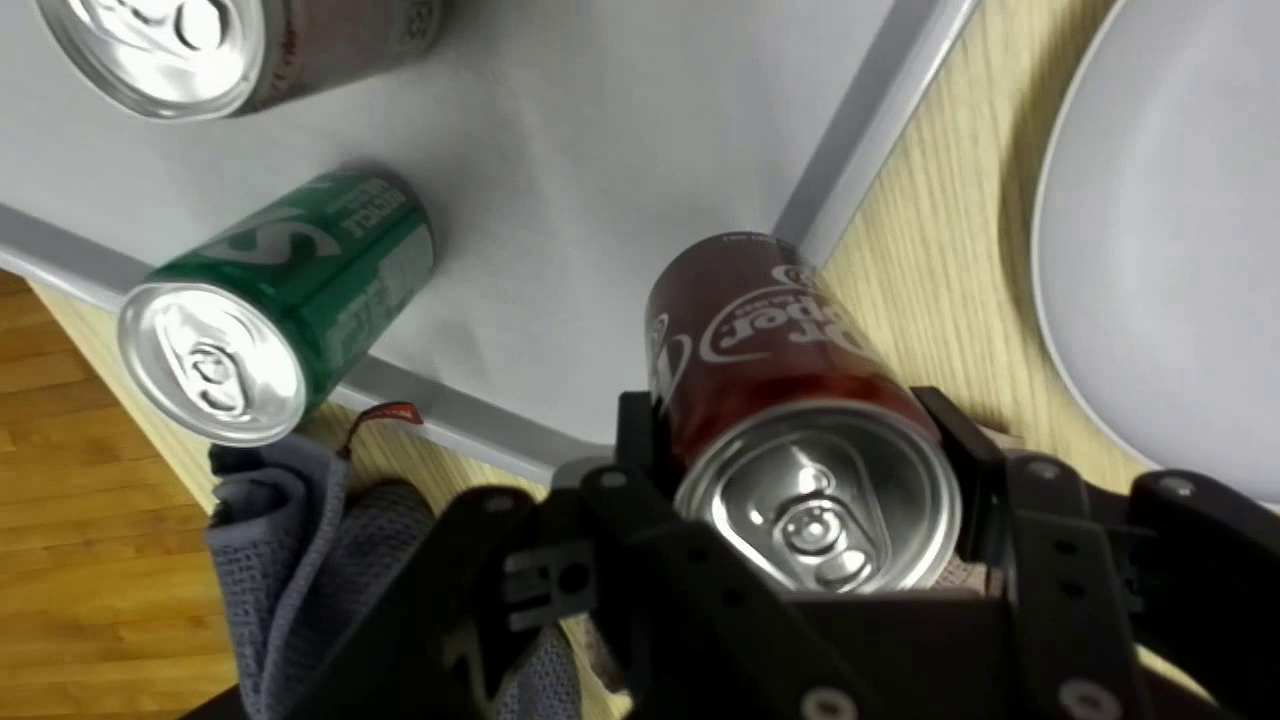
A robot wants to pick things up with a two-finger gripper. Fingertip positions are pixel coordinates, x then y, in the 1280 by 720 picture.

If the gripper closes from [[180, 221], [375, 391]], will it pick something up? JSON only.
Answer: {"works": true}

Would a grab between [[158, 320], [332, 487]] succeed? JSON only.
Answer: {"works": false, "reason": "slips"}

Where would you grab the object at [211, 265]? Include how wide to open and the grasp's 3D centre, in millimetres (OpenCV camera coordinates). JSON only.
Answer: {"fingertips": [[174, 216], [361, 407]], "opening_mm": 78, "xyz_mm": [-116, -11, 227]}

